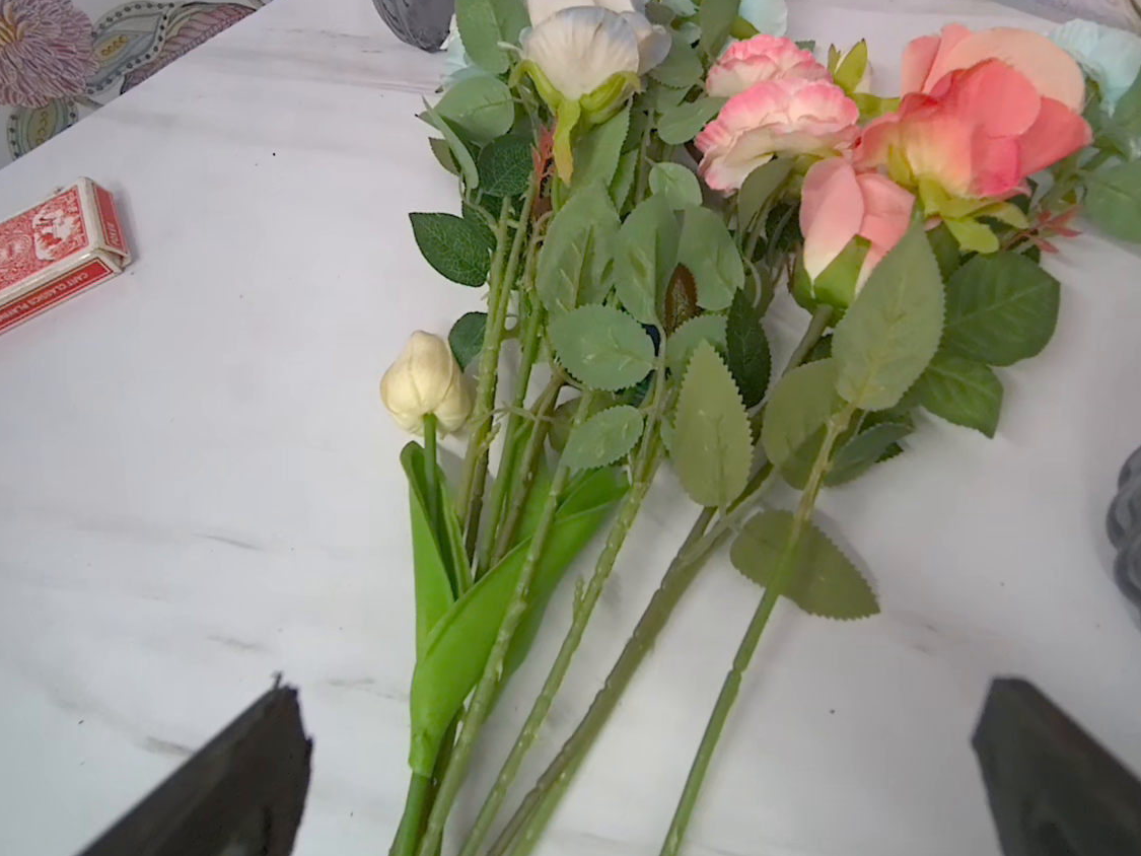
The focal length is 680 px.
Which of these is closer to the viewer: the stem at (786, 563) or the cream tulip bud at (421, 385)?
stem

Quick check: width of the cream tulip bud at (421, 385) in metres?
0.033

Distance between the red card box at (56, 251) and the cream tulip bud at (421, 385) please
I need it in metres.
0.256

